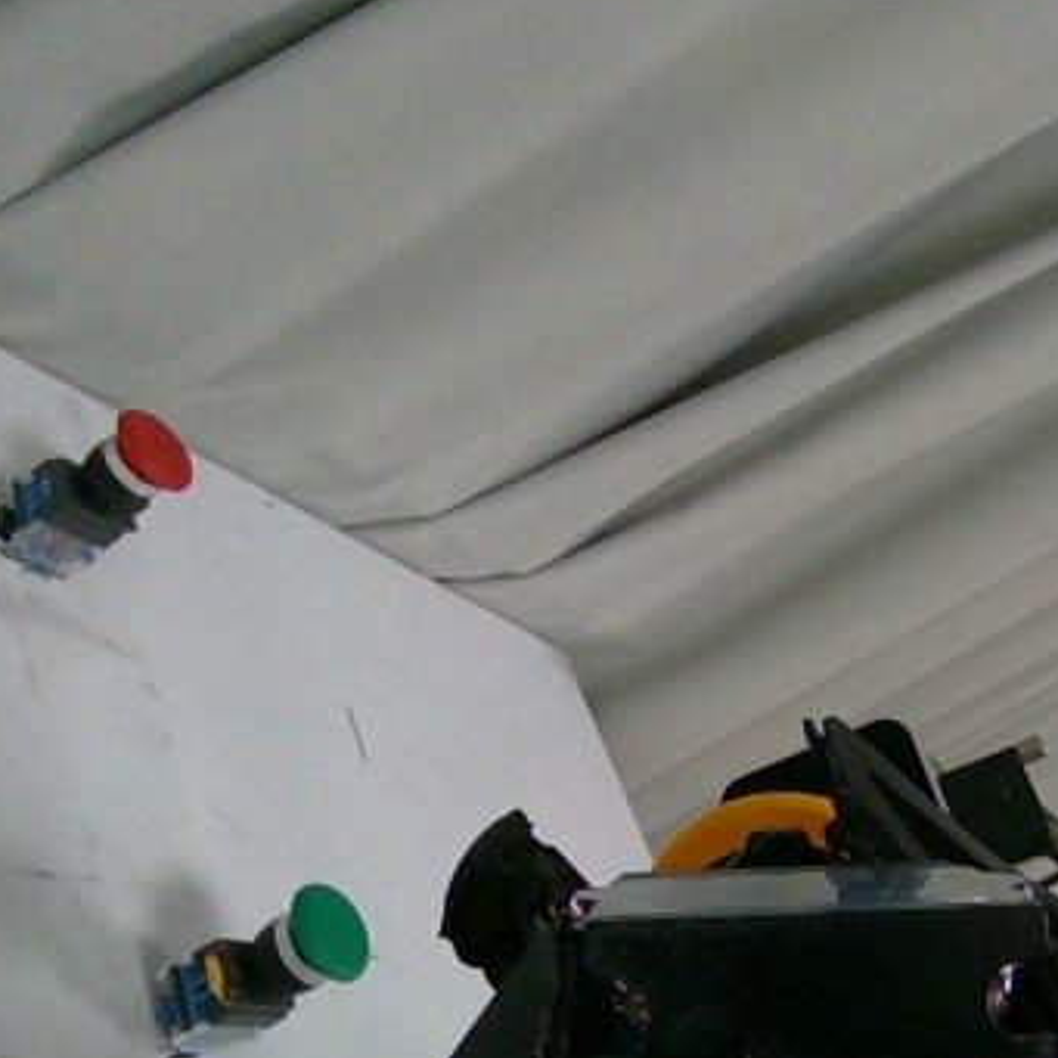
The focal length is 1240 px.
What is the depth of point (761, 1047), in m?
0.08
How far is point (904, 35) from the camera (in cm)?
58.0
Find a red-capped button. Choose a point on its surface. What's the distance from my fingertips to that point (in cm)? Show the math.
Where the fingertips would meet: pixel (787, 935), depth ≈ 10.2 cm
Red-capped button: pixel (88, 494), depth ≈ 49.7 cm
Ahead = object depth − fingertip depth = 49.7 − 10.2 = 39.5 cm
Right of the fingertips ≈ -24.8 cm
Down from the fingertips ≈ -9.4 cm
Distance = √(ahead² + right² + down²) = √(39.5² + (-24.8)² + (-9.4)²) = 47.6 cm
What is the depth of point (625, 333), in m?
0.69
